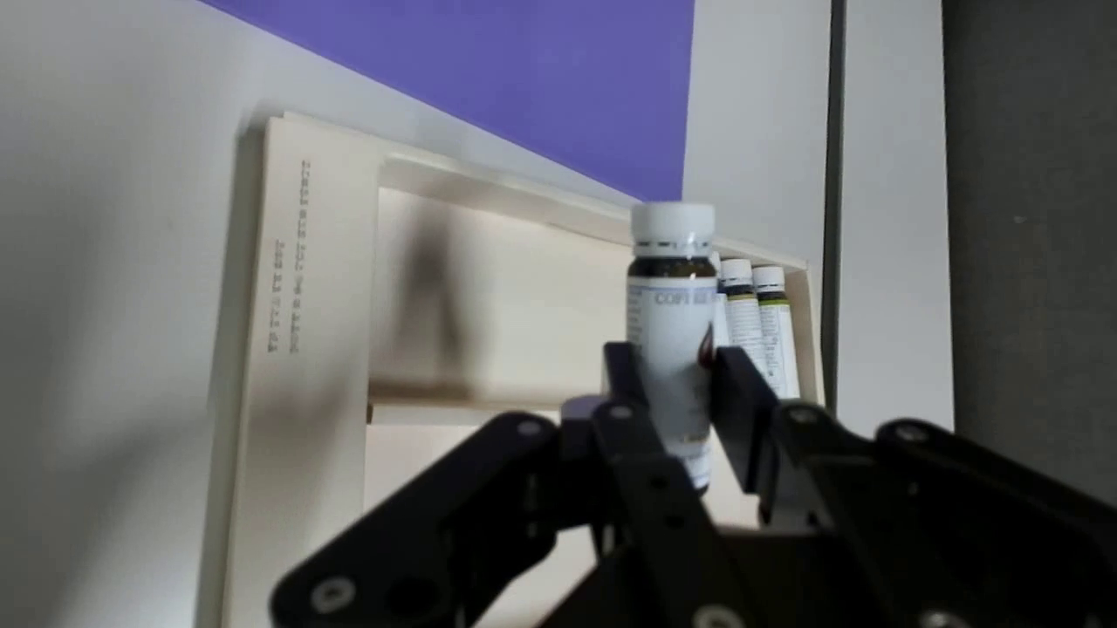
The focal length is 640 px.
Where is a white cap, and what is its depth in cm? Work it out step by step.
Pixel: (674, 228)
Opposite edges: (630, 229), (715, 229)
Size in pixels = 715 - 630 = 85 px
True size ≈ 2.2 cm
Distance from the camera = focal length · true size / size in pixels = 640 · 2.2 / 85 = 16.6 cm
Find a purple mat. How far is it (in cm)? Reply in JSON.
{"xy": [524, 79], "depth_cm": 30.1}
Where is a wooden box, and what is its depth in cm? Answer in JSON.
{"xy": [332, 261], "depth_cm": 20.4}
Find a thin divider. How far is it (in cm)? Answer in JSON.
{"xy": [455, 412], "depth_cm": 22.5}
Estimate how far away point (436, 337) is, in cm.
24.9
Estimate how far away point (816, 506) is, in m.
0.10
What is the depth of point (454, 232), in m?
0.26
